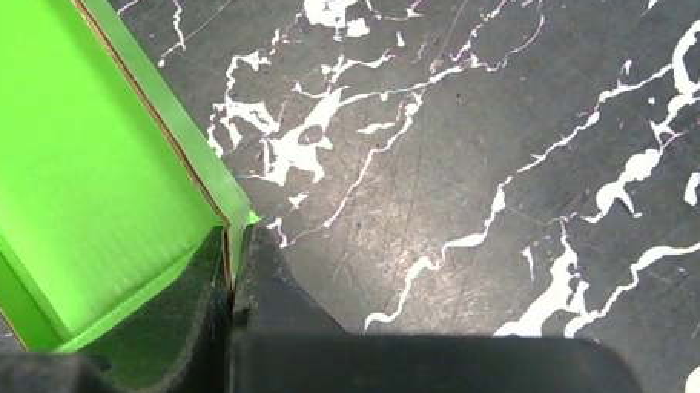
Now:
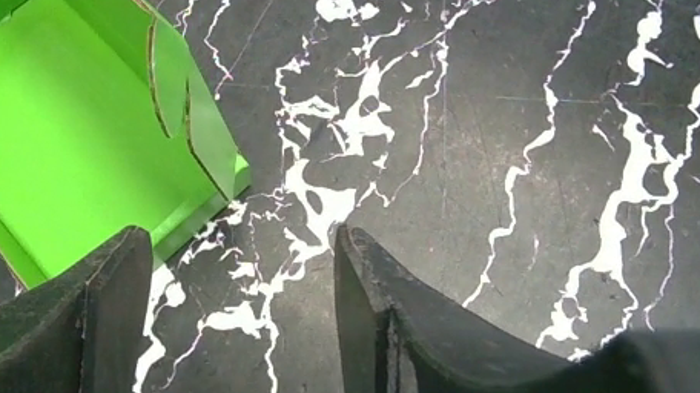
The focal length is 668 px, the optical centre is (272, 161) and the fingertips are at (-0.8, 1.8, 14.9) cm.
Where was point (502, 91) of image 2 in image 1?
[453, 174]
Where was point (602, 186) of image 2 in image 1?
[501, 312]
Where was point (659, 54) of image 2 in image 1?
[633, 198]
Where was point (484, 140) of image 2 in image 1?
[409, 218]
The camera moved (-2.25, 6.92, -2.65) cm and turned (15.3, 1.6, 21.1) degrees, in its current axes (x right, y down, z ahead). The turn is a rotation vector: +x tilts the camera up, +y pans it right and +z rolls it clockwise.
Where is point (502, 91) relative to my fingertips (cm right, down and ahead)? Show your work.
Match in image 1: (453, 174)
Lens distortion: small
Without the rotation = (453, 174) rotated by (-15.3, -1.6, -21.1) degrees = (464, 287)
Disparity in y = 287 - 91 = 196 px
Pixels from centre = 287 - 161 = 126 px
Depth = (focal length * move down - pixels from centre * move ahead) / disparity = (668 * 6.92 - 126 * (-2.65)) / 196 = (4622.56 - (-333.9)) / 196 = 4956.46 / 196 = 25.3 cm
Right of the camera = (x - centre x) * depth / focal length = (502 - 272) * 25.3 / 668 = 8.7 cm
Down from the camera = (y - centre y) * depth / focal length = (91 - 161) * 25.3 / 668 = -2.7 cm
From the fingertips = (right, down, depth) - fingertips = (8.7, -2.7, 25.3) - (-0.8, 1.8, 14.9) = (9.5, -4.5, 10.4) cm
Would closing now pinch that exact spot? no
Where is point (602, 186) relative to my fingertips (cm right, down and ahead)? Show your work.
Match in image 1: (501, 312)
Lens distortion: small
Without the rotation = (501, 312) rotated by (-15.3, -1.6, -21.1) degrees = (574, 408)
Disparity in y = 408 - 186 = 222 px
Pixels from centre = 408 - 161 = 247 px
Depth = (focal length * move down - pixels from centre * move ahead) / disparity = (668 * 6.92 - 247 * (-2.65)) / 222 = (4622.56 - (-654.55)) / 222 = 5277.11 / 222 = 23.8 cm
Right of the camera = (x - centre x) * depth / focal length = (602 - 272) * 23.8 / 668 = 11.8 cm
Down from the camera = (y - centre y) * depth / focal length = (186 - 161) * 23.8 / 668 = 0.9 cm
From the fingertips = (right, down, depth) - fingertips = (11.8, 0.9, 23.8) - (-0.8, 1.8, 14.9) = (12.6, -0.9, 8.9) cm
Would closing now pinch that exact spot? no
